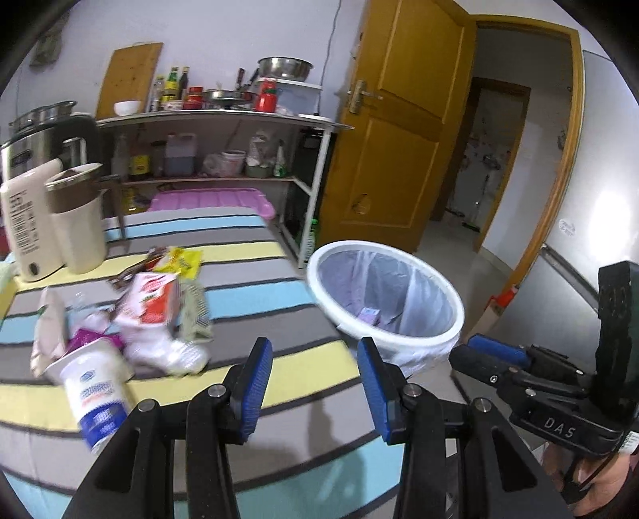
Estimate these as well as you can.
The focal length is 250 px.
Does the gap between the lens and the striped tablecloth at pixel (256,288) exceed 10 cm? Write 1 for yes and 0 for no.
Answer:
1
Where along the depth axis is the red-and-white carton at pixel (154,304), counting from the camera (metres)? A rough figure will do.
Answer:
0.18 m.
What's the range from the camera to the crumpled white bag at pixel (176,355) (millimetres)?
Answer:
163 mm.
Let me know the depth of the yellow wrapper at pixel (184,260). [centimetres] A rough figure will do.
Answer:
27 cm.
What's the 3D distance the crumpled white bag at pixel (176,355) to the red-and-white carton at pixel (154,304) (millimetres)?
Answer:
56 mm.
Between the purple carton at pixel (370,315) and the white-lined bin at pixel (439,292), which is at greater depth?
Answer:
The purple carton.
